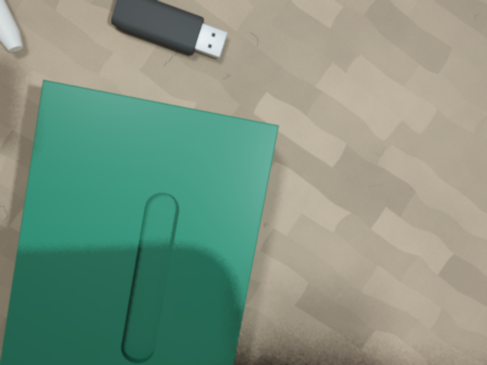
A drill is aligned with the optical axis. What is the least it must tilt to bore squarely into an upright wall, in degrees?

83°

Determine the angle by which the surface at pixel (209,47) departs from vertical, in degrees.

90°

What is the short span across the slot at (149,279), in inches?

0.5 inches

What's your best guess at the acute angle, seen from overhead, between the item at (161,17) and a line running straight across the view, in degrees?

18°

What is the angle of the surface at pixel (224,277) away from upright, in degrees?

90°

